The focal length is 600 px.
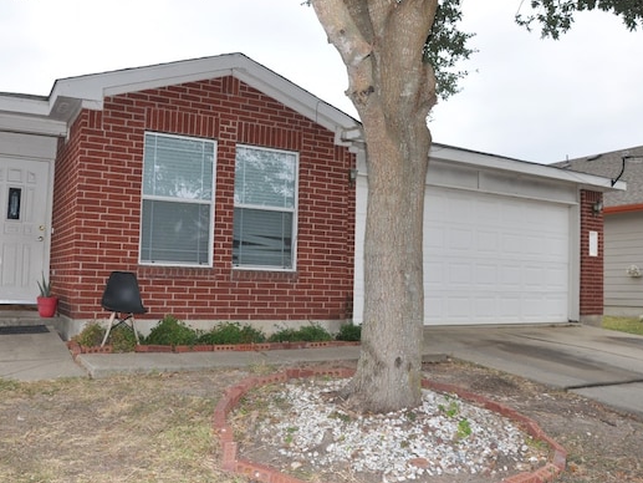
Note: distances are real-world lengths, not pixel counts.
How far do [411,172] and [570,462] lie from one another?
2186mm

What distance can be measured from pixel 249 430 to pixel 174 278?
373cm

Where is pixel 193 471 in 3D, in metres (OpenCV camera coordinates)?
(-0.74, 1.32, 3.45)

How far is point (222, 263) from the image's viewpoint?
25.3ft

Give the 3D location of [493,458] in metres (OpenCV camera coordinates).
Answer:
(1.06, 1.34, 3.77)

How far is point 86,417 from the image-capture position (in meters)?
4.40

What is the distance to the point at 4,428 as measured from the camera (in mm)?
4115

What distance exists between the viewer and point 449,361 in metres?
7.19

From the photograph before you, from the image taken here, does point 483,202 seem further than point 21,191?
Yes

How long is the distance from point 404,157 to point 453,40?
6116 millimetres

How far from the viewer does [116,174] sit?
283 inches

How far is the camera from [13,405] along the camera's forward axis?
4.64m

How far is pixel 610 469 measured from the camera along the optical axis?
3964 mm

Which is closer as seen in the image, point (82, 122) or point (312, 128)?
point (82, 122)

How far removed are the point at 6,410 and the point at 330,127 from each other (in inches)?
219

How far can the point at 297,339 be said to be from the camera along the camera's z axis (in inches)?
311

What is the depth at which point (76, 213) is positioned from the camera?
6.97m

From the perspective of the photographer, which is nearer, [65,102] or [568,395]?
[568,395]

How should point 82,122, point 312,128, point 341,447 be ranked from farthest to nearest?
point 312,128 → point 82,122 → point 341,447

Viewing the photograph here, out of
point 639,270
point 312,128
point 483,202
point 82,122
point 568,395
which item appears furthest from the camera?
point 639,270

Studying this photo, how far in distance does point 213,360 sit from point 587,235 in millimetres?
8562

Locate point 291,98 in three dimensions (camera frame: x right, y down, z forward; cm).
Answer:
(-41, -196, 823)

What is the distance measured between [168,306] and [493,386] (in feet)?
12.7
